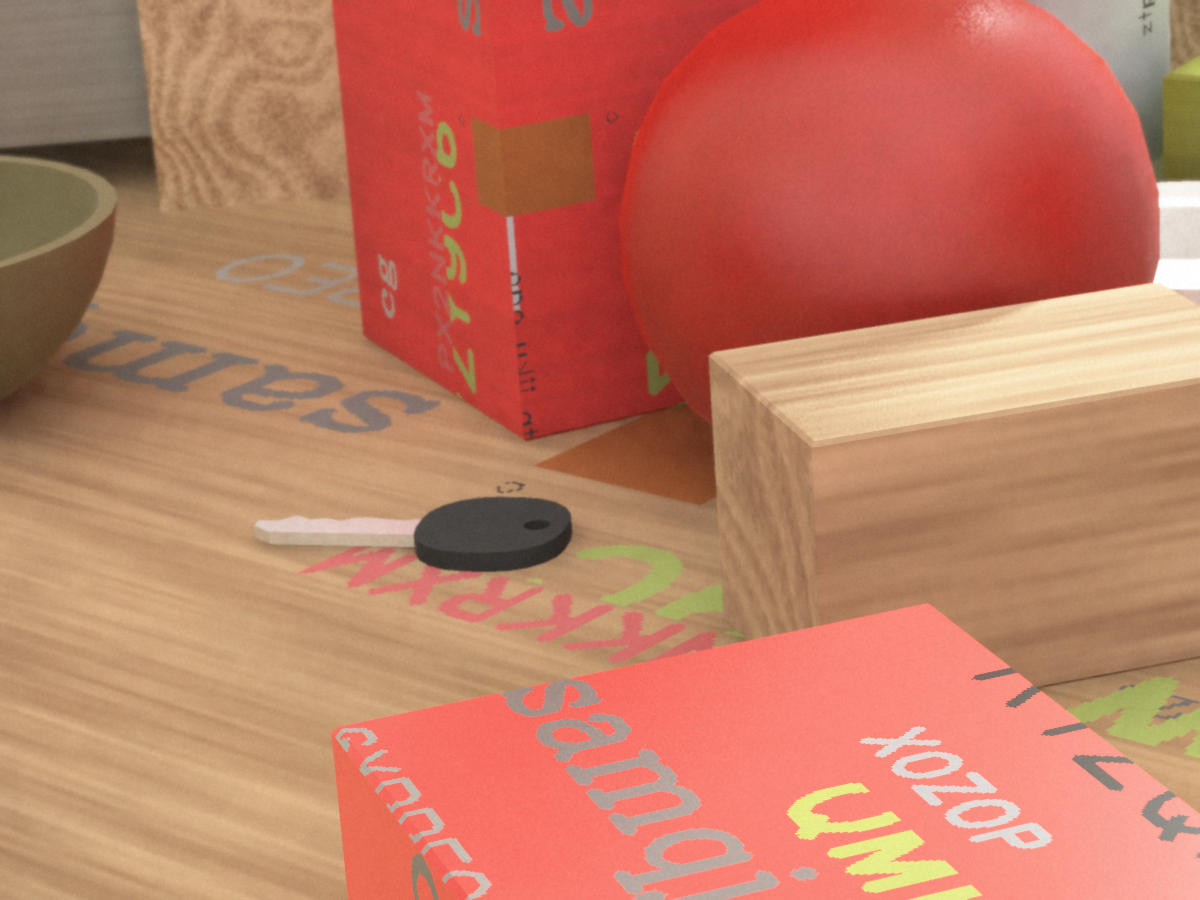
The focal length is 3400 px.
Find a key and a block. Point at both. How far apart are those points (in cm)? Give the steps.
Key: at (447, 533), depth ~ 49.8 cm
Block: at (974, 479), depth ~ 42.7 cm
Gap across the image ~ 7.0 cm
Depth gap = 49.8 - 42.7 = 7.1 cm
Total distance = sqrt(gap across the image**2 + depth gap**2) = sqrt(7.0**2 + 7.1**2) = 10.0 cm
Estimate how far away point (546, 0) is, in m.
0.522
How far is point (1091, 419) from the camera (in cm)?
42.9
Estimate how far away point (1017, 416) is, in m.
0.426
